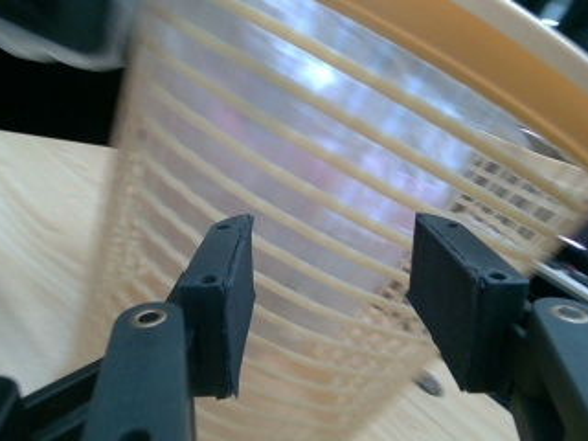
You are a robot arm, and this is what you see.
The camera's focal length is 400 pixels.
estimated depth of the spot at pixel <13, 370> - 23.4 centimetres.
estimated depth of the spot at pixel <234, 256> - 7.8 centimetres.
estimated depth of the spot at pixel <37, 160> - 46.5 centimetres.
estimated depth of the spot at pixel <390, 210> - 13.7 centimetres.
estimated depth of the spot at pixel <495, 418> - 46.3 centimetres.
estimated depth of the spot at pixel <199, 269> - 7.2 centimetres.
